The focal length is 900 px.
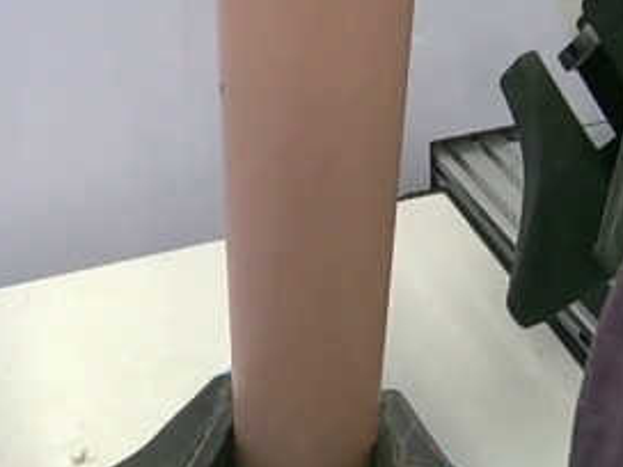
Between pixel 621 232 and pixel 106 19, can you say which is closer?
pixel 621 232

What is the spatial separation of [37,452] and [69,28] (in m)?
0.289

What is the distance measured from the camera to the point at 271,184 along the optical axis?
0.092m

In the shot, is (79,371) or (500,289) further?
(500,289)

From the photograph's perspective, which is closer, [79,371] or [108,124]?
[79,371]

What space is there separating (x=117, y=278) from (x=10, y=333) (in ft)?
0.282

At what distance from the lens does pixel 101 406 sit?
1.841ft

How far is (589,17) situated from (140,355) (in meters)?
0.368

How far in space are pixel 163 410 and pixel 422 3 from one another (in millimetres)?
378

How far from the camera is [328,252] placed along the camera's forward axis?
0.095 m

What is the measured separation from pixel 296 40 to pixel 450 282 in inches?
22.76

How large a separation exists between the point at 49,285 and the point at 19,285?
0.022 meters

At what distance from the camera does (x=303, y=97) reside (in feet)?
0.281

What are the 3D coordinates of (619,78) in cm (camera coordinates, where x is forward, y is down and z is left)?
(35.7, -6.1, -12.2)

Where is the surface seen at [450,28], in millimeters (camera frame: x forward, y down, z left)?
(740, -165, -113)

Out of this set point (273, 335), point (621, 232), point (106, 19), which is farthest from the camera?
point (106, 19)

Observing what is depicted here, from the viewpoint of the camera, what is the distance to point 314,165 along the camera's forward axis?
0.089m

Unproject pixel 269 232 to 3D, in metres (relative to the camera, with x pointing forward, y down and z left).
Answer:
(0.095, 0.000, 0.004)

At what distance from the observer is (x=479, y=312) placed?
0.621 m

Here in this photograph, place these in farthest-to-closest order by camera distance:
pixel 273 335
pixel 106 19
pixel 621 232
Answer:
1. pixel 106 19
2. pixel 621 232
3. pixel 273 335

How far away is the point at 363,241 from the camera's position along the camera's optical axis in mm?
96

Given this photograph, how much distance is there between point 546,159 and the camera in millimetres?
362

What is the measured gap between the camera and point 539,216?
35.2 cm
